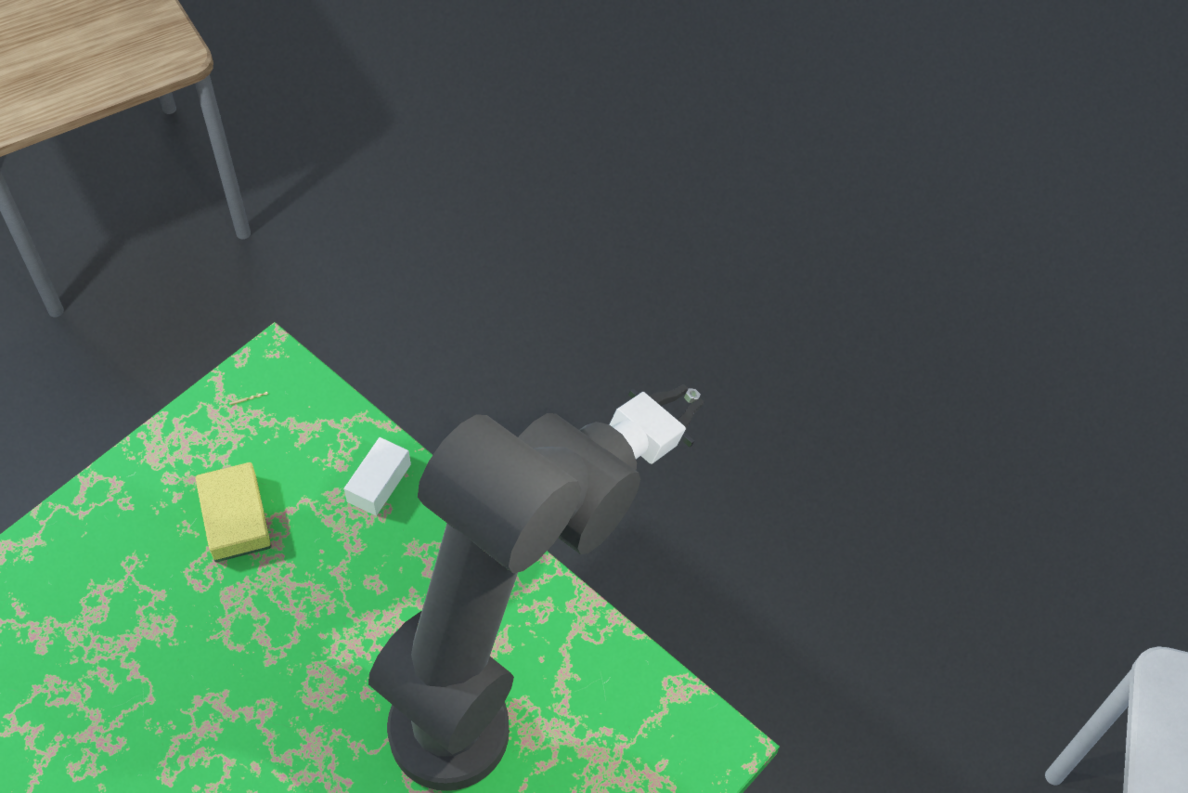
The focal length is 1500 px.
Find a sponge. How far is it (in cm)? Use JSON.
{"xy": [233, 512], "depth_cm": 186.2}
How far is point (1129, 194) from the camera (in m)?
3.049
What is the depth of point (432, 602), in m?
1.509
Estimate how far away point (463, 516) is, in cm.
140.1
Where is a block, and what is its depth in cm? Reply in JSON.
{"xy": [377, 476], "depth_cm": 189.4}
